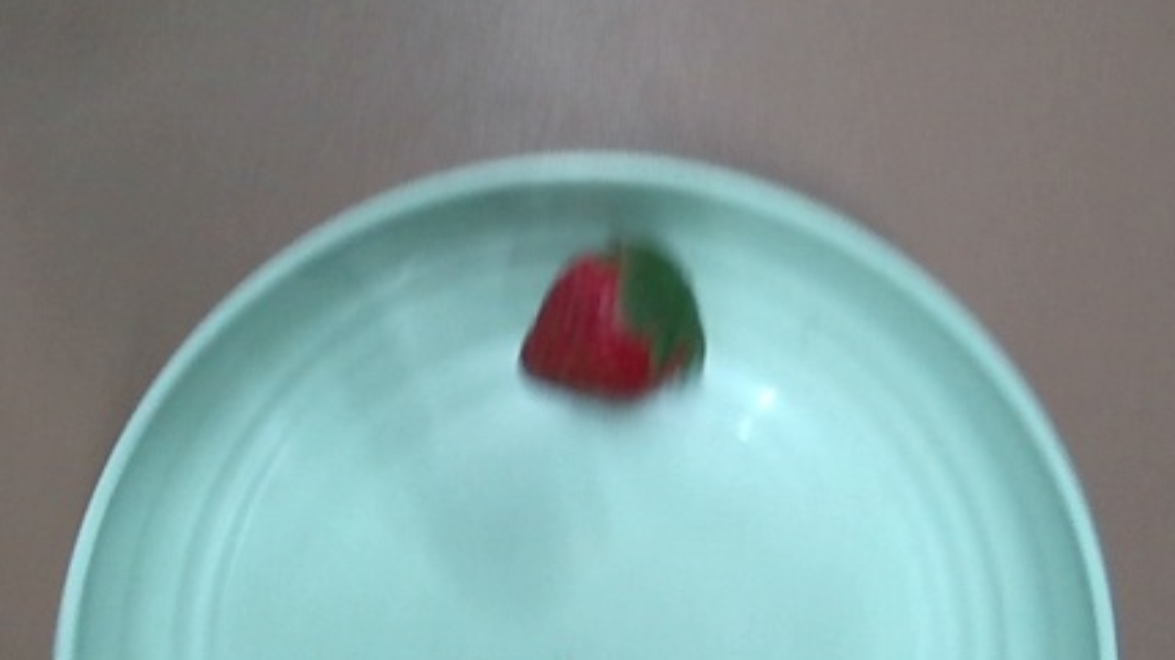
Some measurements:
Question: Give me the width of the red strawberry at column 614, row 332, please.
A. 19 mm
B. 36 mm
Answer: B. 36 mm

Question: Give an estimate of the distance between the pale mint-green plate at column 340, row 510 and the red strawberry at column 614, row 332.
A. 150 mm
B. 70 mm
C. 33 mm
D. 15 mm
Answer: B. 70 mm

